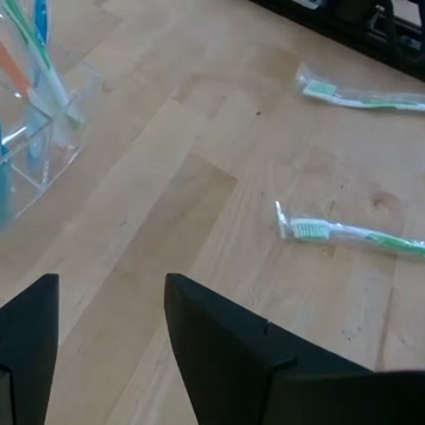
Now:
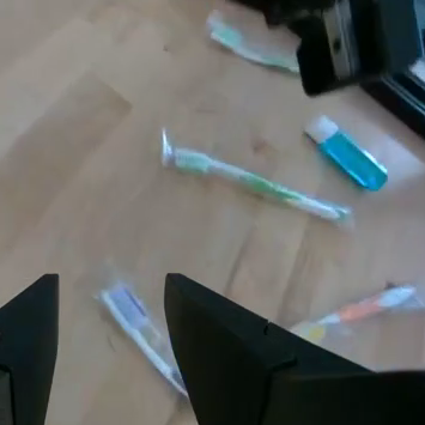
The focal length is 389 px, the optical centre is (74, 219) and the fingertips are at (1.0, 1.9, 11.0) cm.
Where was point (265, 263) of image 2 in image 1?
[416, 329]
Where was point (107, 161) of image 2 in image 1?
[224, 240]
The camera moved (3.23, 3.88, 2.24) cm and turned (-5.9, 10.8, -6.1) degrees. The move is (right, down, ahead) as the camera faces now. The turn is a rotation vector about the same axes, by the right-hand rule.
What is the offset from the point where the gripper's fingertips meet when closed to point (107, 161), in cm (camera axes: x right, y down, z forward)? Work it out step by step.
In image 1: (224, 240)
Lens distortion: small
With the camera's turn undone = (224, 240) rotated by (5.9, -10.8, 6.1) degrees = (144, 211)
Disparity in y = 211 − 161 = 50 px
Pixels from centre = 211 − 219 = -8 px
Depth = (focal length × move down − pixels from centre × move ahead) / disparity = (389 × 3.88 − (-8) × 2.24) / 50 = (1509.32 − (-17.92)) / 50 = 1527.24 / 50 = 30.5 cm
Right of the camera = (x − centre x) × depth / focal length = (107 − 74) × 30.5 / 389 = 2.6 cm
Down from the camera = (y − centre y) × depth / focal length = (161 − 219) × 30.5 / 389 = -4.5 cm
From the fingertips = (right, down, depth) − fingertips = (2.6, -4.5, 30.5) − (1.0, 1.9, 11.0) = (1.6, -6.4, 19.5) cm
Between the fingers? no
